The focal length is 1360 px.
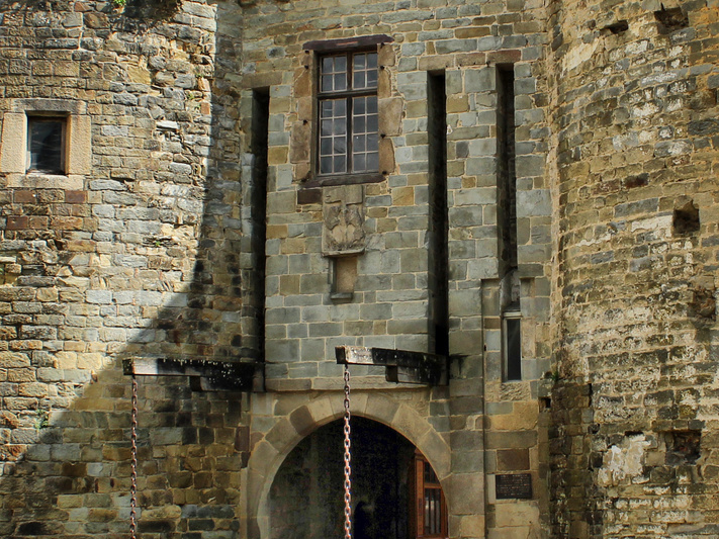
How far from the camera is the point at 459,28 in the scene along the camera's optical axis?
17.5 metres

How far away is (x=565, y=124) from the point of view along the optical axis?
52.8ft

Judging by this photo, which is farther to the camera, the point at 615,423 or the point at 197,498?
the point at 197,498

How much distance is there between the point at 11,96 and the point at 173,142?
209 cm

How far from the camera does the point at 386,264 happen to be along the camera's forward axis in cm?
1748

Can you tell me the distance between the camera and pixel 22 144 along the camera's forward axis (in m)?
17.6

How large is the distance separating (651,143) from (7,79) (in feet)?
27.3

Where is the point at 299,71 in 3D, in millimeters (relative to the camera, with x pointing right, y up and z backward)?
(-802, 2667, -18322)

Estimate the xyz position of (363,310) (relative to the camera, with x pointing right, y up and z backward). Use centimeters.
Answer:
(6, -53, -1755)

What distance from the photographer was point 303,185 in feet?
59.4

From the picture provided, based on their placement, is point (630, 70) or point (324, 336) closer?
point (630, 70)

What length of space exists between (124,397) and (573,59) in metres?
6.94

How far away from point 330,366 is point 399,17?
15.3 ft

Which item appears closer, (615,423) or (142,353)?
(615,423)

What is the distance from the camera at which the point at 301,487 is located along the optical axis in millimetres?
18524

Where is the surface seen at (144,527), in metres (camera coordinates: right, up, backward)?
(-2.61, -3.13, -17.14)

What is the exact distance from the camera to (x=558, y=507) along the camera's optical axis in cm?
1569

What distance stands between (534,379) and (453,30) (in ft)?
15.3

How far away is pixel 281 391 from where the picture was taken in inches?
705

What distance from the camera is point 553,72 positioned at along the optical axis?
55.1ft

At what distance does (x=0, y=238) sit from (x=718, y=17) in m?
9.14
